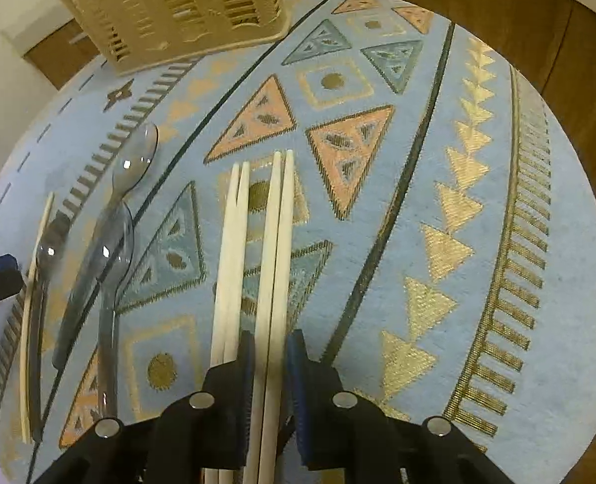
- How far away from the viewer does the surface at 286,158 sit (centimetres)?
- Estimated at 16.4 centimetres.
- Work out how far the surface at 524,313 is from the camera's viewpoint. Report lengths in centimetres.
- About 11.5 centimetres.
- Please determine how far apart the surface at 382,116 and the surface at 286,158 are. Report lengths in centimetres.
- My estimate is 6.5 centimetres.
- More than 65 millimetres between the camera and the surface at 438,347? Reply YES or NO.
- YES
